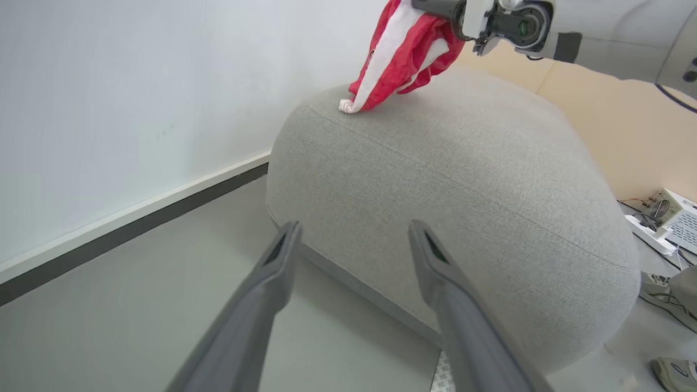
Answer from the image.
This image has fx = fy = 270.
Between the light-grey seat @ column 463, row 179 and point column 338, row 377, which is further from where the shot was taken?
point column 338, row 377
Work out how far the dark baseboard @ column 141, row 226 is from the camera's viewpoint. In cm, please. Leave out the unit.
51.0
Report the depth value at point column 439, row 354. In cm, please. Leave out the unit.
48.1
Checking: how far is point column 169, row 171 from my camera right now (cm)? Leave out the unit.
51.3
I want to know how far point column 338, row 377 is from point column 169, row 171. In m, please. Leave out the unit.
0.489
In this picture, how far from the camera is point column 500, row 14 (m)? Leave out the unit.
0.294
